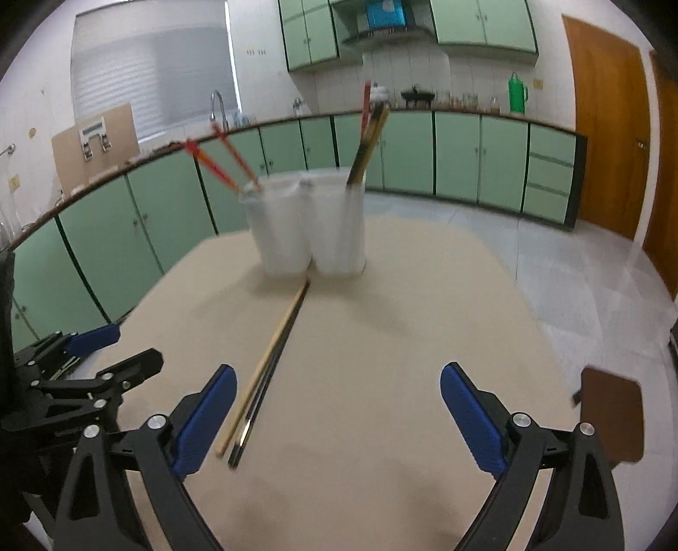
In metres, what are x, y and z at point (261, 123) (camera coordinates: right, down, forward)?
(-0.523, -1.039, 1.532)

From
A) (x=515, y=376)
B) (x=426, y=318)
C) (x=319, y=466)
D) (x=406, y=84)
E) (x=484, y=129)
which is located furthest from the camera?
(x=406, y=84)

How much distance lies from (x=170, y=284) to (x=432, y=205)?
1.927m

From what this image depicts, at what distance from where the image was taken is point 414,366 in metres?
0.210

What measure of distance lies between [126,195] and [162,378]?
50.50 inches

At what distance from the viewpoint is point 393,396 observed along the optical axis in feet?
0.616

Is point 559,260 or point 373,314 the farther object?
point 559,260

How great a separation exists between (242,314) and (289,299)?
5.9 centimetres

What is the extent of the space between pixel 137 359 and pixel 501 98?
2.644 m

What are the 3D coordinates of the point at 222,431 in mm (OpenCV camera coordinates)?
(-94, 124, 170)

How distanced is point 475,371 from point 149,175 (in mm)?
1535

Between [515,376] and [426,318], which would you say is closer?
[515,376]

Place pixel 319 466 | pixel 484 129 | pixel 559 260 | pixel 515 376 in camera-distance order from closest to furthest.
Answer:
pixel 319 466, pixel 515 376, pixel 559 260, pixel 484 129

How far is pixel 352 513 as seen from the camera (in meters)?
0.115

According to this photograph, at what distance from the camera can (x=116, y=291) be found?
3.393 feet

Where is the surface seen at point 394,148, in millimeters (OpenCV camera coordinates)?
(454, -1049, 1970)

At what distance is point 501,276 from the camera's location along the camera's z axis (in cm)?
29.5

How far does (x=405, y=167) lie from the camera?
202.2 cm

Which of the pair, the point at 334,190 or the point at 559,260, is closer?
the point at 334,190

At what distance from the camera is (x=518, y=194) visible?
5.104 ft

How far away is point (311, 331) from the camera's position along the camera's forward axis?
261mm

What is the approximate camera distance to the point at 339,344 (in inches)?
9.58

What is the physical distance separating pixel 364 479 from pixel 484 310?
20.5cm
